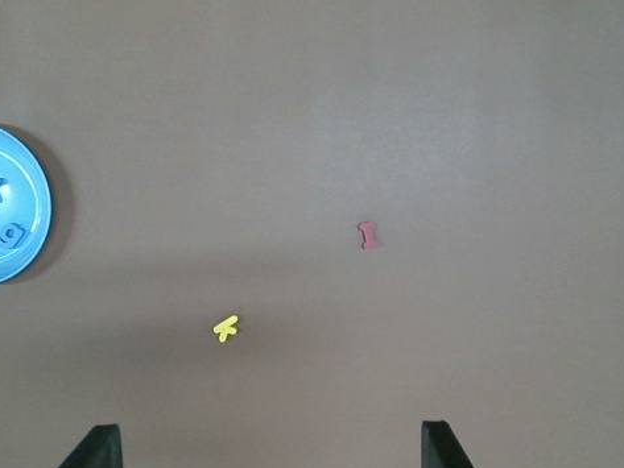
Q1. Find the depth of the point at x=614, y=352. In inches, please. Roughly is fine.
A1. About 25 inches.

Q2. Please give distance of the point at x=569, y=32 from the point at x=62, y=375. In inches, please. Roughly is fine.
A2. My estimate is 29 inches.

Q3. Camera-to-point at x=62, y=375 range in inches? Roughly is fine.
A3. It's 25 inches away.

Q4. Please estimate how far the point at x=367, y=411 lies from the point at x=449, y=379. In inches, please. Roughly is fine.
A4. The distance is about 4 inches.

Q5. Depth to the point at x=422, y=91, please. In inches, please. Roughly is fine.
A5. Estimated at 24 inches.

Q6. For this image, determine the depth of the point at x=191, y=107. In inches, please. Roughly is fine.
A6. Roughly 24 inches.

